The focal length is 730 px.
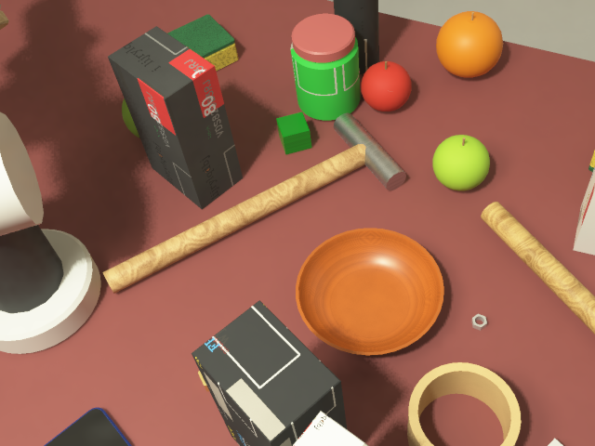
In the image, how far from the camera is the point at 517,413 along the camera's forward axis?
58.9 cm

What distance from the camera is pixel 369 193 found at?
2.634 feet

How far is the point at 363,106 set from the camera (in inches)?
34.84

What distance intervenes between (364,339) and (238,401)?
0.724 ft

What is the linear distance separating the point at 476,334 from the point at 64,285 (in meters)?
0.41

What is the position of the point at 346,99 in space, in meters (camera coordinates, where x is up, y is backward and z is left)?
(0.145, -0.850, -0.057)

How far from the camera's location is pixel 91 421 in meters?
0.67

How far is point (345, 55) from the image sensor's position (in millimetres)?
804

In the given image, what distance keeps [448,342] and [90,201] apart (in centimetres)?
43.1

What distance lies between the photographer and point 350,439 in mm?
468

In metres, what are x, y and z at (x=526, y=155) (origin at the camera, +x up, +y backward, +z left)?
(0.077, -0.813, -0.260)

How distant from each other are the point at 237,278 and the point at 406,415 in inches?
8.83

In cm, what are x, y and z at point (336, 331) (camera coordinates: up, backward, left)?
(-10.4, -69.6, -3.7)

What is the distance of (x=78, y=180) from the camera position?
0.86m

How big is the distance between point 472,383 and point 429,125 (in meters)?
0.34

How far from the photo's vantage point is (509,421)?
597mm

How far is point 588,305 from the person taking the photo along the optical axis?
0.67 m
